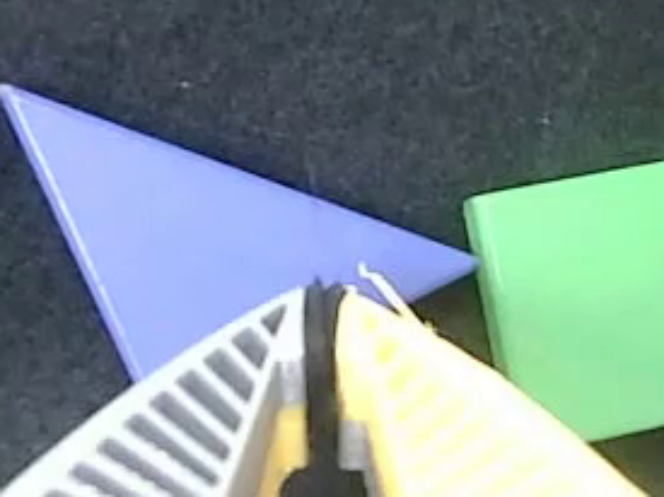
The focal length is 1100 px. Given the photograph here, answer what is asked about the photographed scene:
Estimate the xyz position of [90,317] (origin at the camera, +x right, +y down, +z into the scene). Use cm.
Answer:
(-3.2, 0.9, 14.7)

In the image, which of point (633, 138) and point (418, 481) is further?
point (633, 138)

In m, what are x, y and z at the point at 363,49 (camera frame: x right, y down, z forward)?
(0.004, -0.028, 0.153)

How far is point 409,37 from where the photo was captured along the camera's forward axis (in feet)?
0.506

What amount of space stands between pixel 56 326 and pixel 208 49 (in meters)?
0.042

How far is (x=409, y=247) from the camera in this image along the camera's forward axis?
146mm

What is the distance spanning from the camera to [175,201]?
14.2 centimetres

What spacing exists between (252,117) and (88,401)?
0.043m

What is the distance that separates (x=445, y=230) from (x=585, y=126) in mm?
26

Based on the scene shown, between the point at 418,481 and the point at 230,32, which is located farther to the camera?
the point at 230,32

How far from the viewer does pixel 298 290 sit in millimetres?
136

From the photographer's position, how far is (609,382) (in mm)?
147

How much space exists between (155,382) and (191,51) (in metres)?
0.055

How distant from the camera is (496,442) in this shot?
0.104m

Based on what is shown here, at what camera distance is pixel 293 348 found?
0.121m

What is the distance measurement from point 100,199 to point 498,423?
62mm

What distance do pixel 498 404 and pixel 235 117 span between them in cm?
6.1

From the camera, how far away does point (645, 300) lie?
0.147 metres

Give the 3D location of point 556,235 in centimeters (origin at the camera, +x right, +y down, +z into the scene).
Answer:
(3.0, -0.2, 14.6)

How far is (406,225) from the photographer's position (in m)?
0.153
